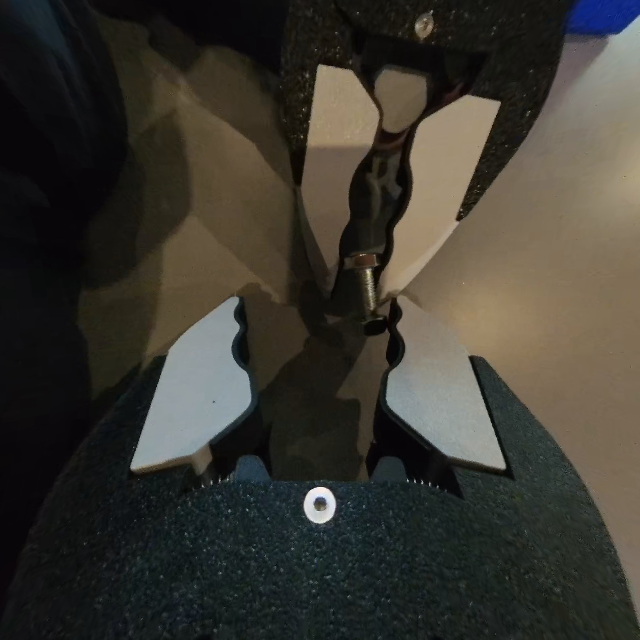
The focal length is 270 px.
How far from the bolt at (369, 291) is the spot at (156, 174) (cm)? Around 14.1 cm.
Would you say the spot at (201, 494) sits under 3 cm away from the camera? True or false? False
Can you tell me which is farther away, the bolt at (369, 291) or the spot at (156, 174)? I'd go with the spot at (156, 174).
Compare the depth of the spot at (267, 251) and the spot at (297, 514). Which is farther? The spot at (267, 251) is farther.
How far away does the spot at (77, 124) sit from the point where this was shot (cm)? 10.4 cm.
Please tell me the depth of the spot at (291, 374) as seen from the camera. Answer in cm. Its depth is about 14.2 cm.
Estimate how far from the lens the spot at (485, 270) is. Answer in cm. It's 17.3 cm away.
